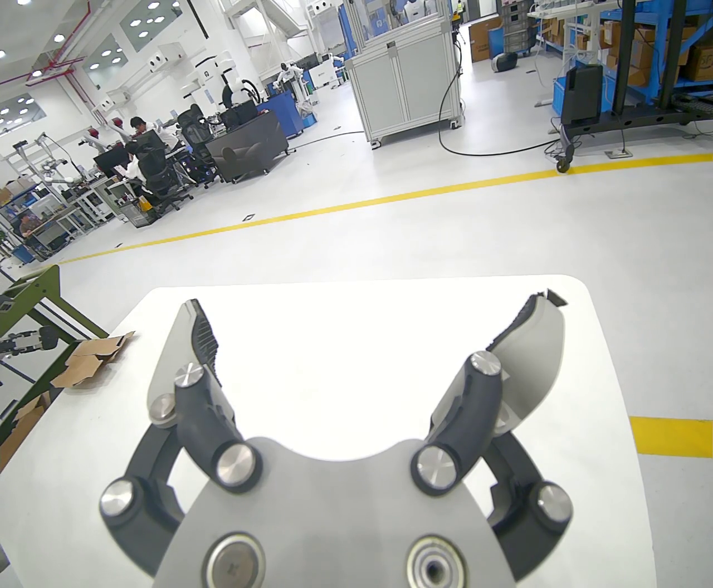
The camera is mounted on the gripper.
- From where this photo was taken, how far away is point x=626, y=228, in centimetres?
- It's 108.5 cm away.
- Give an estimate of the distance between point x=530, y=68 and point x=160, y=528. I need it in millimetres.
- Roughly 5173 mm.
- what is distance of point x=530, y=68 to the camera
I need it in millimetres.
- Roughly 3363 mm.
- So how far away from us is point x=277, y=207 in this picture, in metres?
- About 2.468 m.
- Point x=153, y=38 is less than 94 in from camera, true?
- Nope.
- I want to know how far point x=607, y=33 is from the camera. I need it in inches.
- About 56.5 in.
